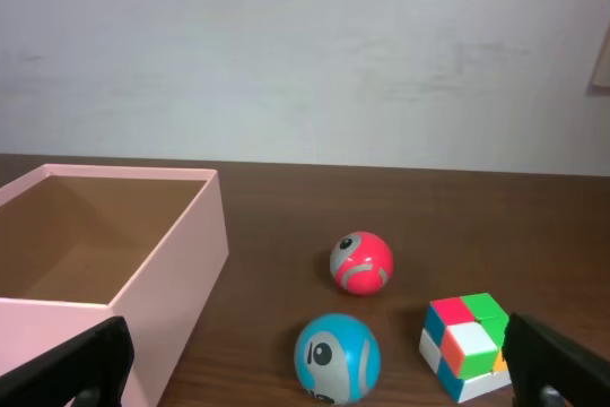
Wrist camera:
Q: In Hebrew reading order, which of the blue ball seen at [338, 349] or the colour cube seen at [465, 322] would be read last?
A: the blue ball
Q: Would pushing the blue ball away from the colour cube seen at [465, 322] send it rightward in this image?
A: no
